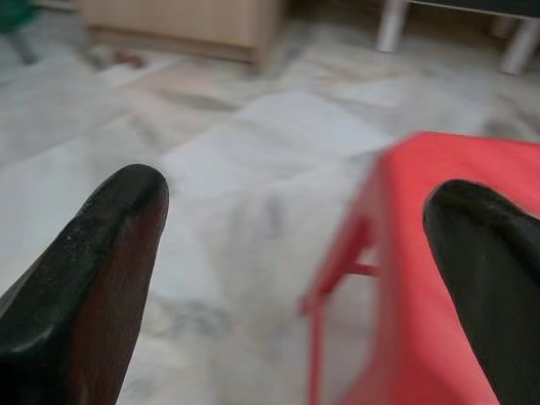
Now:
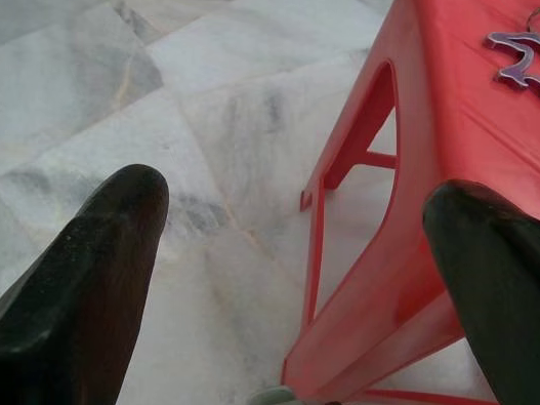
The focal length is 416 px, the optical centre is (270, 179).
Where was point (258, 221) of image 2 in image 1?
[261, 326]
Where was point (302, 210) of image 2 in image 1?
[302, 315]
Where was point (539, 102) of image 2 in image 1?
hidden
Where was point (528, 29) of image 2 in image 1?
hidden
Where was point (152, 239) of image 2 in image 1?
on the gripper
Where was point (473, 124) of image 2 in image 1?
[425, 298]
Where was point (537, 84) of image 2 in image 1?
hidden
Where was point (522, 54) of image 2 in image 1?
hidden
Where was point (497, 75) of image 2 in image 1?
hidden
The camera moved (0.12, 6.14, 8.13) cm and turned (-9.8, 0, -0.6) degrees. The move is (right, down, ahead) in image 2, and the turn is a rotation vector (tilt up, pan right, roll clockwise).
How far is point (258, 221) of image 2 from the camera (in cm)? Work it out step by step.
In image 1: (261, 326)
Lens distortion: small
Corrected for the turn = (261, 326) rotated by (9.8, 0, 0.6) degrees = (260, 250)
Shift in y = 250 − 221 = 29 px
Pixels from centre = 250 − 179 = 71 px
Depth = (focal length × move down − pixels from centre × move ahead) / shift = (416 × 6.14 − 71 × 8.13) / 29 = (2554.24 − 577.23) / 29 = 1977.01 / 29 = 68.2 cm
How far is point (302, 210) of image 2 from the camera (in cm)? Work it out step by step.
In image 1: (302, 315)
Lens distortion: small
Corrected for the turn = (302, 315) rotated by (9.8, 0, 0.6) degrees = (300, 240)
Shift in y = 240 − 210 = 30 px
Pixels from centre = 240 − 179 = 61 px
Depth = (focal length × move down − pixels from centre × move ahead) / shift = (416 × 6.14 − 61 × 8.13) / 30 = (2554.24 − 495.93) / 30 = 2058.31 / 30 = 68.6 cm
